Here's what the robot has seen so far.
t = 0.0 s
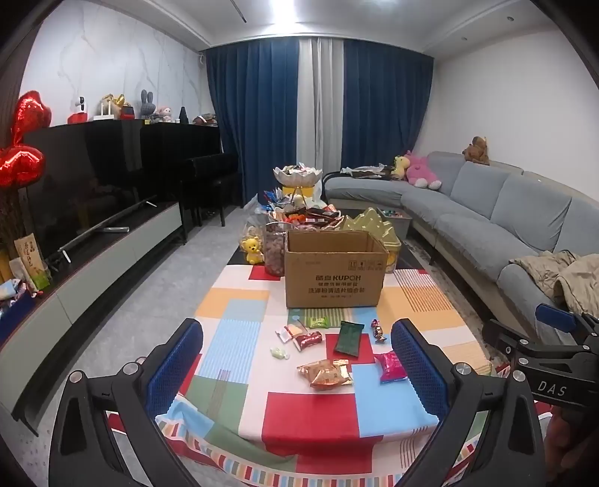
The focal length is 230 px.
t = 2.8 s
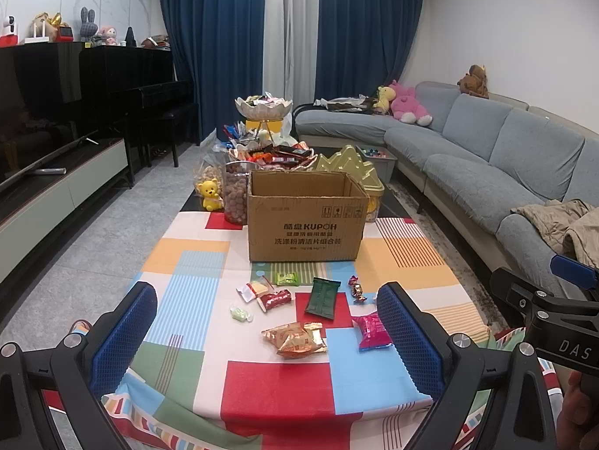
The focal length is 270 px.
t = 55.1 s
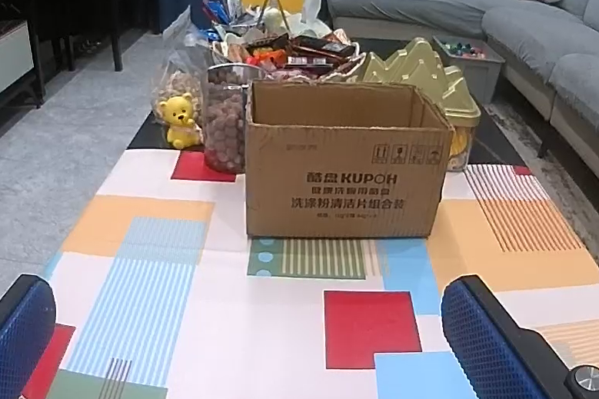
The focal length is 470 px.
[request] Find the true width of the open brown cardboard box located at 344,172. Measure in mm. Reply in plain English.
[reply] The open brown cardboard box located at 344,172: about 233mm.
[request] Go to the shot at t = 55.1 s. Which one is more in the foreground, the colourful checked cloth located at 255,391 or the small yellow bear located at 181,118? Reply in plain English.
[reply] That would be the colourful checked cloth.
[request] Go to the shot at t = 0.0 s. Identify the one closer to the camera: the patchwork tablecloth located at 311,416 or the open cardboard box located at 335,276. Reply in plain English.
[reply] Closer: the patchwork tablecloth
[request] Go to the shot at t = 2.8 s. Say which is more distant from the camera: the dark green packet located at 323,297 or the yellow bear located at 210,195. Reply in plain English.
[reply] Farther: the yellow bear
